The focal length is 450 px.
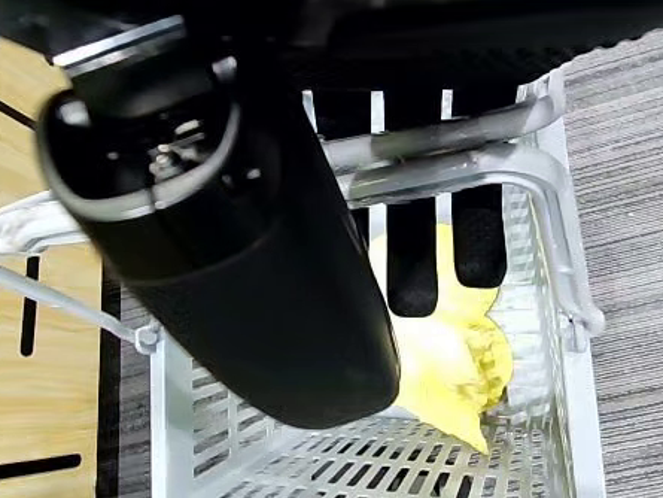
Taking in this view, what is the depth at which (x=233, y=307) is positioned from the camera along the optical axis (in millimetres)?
65

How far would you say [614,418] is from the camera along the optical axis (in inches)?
20.20

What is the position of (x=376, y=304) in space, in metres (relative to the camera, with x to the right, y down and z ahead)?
(0.008, 0.010, 0.077)

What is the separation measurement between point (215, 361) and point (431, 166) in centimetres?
5.6

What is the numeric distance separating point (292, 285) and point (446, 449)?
1.035 feet

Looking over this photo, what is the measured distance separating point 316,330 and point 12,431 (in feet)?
1.954

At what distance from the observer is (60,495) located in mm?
556

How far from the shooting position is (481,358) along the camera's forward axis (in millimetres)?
377

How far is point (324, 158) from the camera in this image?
65 mm

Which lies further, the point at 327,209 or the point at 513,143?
the point at 513,143

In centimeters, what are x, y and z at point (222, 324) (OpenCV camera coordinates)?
(-1.5, 1.1, 6.7)

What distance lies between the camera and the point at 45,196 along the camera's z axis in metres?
0.149

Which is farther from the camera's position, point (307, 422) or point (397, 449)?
point (397, 449)

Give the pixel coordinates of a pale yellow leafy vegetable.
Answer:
(449, 357)

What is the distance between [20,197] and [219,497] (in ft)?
1.629

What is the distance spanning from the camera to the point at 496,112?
0.087 meters

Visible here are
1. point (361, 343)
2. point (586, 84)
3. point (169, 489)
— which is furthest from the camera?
point (586, 84)

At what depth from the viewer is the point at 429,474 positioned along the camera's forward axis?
0.998ft
